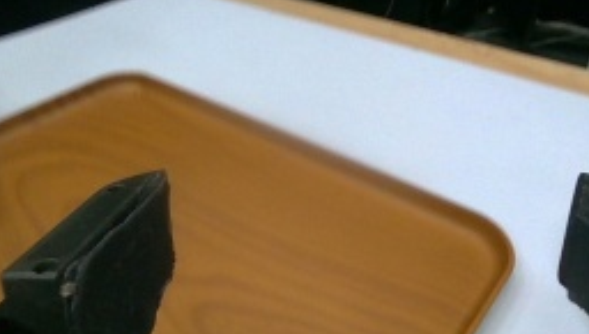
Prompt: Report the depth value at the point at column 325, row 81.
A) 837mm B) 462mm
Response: B

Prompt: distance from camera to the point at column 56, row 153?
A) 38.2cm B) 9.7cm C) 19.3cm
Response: A

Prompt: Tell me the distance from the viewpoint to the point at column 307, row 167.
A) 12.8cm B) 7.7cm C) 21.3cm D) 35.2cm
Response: D

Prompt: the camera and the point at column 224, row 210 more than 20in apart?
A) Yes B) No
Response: B

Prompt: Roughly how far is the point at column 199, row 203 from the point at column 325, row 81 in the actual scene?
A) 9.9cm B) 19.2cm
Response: B

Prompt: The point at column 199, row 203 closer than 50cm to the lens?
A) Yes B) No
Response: A

